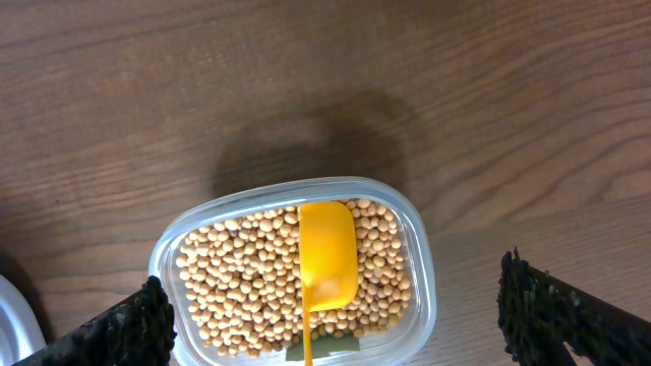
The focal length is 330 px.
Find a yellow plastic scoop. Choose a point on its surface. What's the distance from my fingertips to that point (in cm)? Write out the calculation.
Where the fingertips would meet: at (321, 302), depth ≈ 9.5 cm
Yellow plastic scoop: at (327, 229), depth ≈ 18.6 cm
Forward = object depth - fingertip depth = 18.6 - 9.5 = 9.1 cm
Right of the fingertips ≈ 0.3 cm
Down from the fingertips ≈ -0.8 cm
Total distance = √(forward² + right² + down²) = √(9.1² + 0.3² + (-0.8)²) = 9.1 cm
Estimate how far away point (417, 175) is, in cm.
25.0
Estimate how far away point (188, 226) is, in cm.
18.7
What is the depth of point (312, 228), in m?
0.187
